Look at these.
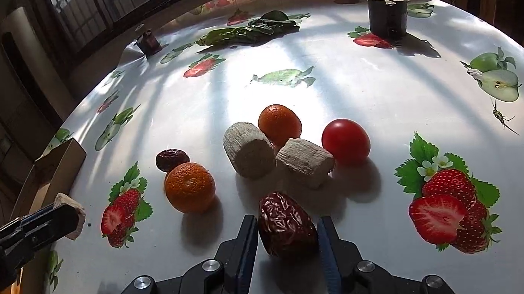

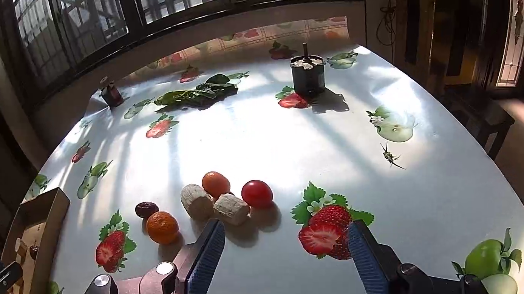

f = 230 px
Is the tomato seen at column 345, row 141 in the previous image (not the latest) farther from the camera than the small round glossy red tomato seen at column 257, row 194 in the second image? Nope.
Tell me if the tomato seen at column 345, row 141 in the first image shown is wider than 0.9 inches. Yep.
